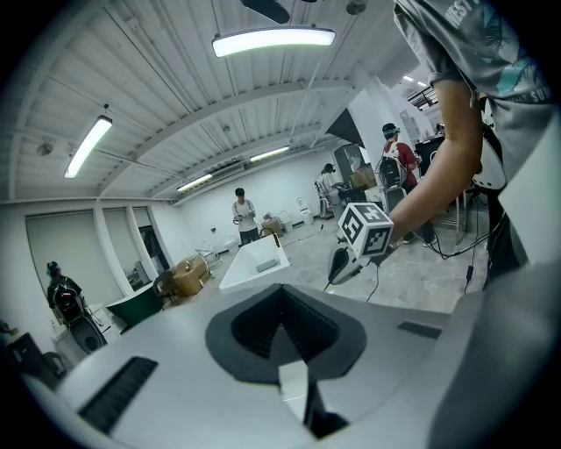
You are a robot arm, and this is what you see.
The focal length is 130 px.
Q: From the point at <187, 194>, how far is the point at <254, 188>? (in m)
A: About 2.59 m.
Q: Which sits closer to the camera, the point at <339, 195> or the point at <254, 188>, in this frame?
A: The point at <339, 195>.
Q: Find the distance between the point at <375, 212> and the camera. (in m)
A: About 0.20 m.
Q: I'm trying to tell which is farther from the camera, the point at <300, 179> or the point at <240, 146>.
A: The point at <300, 179>.
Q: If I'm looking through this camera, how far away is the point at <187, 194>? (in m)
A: About 4.29 m.
